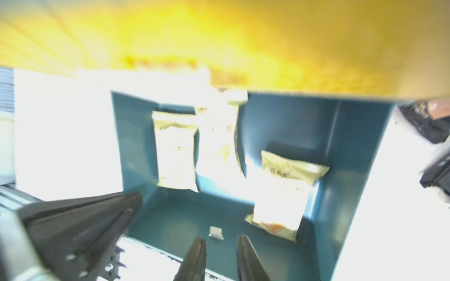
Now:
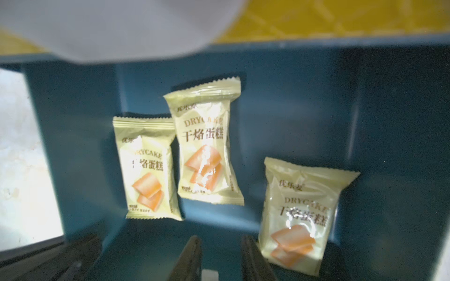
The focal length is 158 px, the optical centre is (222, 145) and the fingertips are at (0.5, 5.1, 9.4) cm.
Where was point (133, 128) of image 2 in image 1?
[166, 120]
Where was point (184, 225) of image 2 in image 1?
[199, 196]
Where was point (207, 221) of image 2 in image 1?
[216, 194]
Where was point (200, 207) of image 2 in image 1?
[212, 184]
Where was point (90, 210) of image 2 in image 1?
[136, 176]
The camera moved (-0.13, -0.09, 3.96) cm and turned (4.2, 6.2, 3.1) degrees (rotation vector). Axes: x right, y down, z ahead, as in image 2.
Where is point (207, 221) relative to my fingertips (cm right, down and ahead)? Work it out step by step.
Match in image 1: (216, 194)
Lens distortion: small, but non-square pixels can throw off triangulation
Estimated depth ≈ 17.2 cm
Right of the camera ≈ -1.6 cm
Down from the camera ≈ 7.7 cm
From the fingertips = (right, down, depth) - fingertips = (-1.6, 7.7, 17.2) - (0.5, 5.1, 9.4) = (-2.1, 2.6, 7.8) cm
Between the fingers? no
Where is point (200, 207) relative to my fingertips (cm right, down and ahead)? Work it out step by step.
Match in image 1: (212, 184)
Lens distortion: small
Without the rotation = (212, 184) rotated by (-4.2, -6.2, -3.1) degrees = (197, 198)
Disparity in y = 198 - 207 = -9 px, too small to triangulate
Estimated depth ≈ 17.2 cm
Right of the camera ≈ -2.3 cm
Down from the camera ≈ 6.3 cm
From the fingertips = (right, down, depth) - fingertips = (-2.3, 6.3, 17.2) - (0.5, 5.1, 9.4) = (-2.8, 1.2, 7.8) cm
Between the fingers? no
